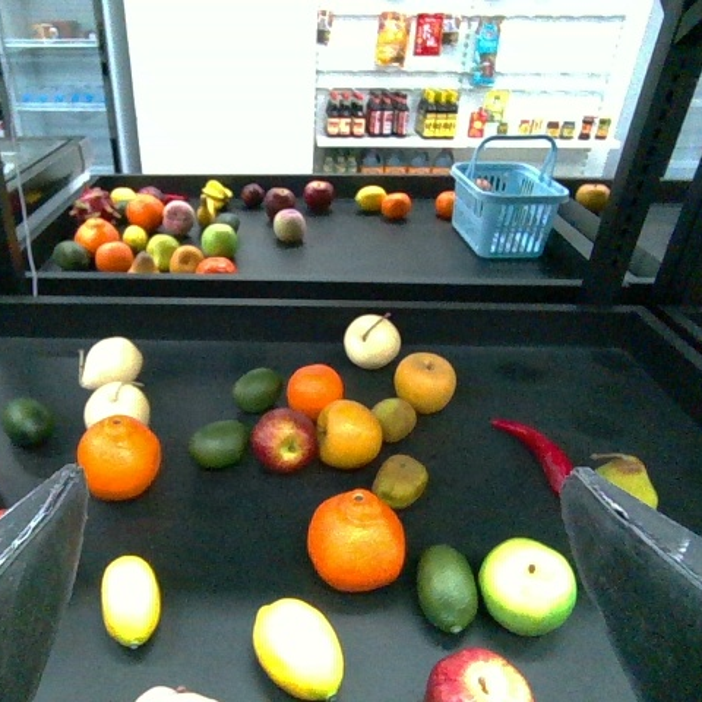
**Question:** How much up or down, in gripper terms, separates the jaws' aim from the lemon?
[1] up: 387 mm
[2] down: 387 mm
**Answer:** 2

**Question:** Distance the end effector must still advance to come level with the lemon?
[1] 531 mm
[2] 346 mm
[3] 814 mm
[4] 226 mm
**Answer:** 4

